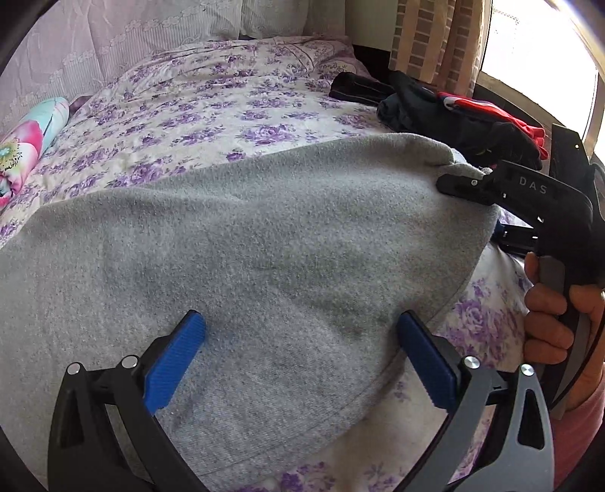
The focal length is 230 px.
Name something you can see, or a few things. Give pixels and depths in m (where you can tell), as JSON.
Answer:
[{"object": "bed sheet", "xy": [227, 106], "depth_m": 0.335}, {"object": "bright folded cloth", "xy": [23, 140]}]

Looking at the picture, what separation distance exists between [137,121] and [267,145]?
0.994 feet

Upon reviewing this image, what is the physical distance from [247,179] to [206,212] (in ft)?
0.13

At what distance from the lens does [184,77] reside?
423mm

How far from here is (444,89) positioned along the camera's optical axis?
0.49m

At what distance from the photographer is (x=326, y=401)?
0.08 metres

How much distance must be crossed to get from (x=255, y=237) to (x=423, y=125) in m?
0.29

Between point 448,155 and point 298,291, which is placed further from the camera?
point 448,155

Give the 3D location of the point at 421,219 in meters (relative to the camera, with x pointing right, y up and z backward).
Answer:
(0.079, 0.019, -0.136)

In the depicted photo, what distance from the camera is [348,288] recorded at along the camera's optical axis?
10.9 cm

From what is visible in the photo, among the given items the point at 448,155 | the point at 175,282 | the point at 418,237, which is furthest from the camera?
the point at 448,155

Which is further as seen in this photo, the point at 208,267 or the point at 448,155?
the point at 448,155

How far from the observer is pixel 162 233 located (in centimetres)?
12.1

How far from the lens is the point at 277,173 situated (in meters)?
0.16

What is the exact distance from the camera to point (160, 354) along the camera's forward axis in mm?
66

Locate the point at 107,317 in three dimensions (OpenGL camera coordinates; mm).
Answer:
(-103, -37, -88)

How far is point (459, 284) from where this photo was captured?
11.2 centimetres

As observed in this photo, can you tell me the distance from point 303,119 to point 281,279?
0.28 m
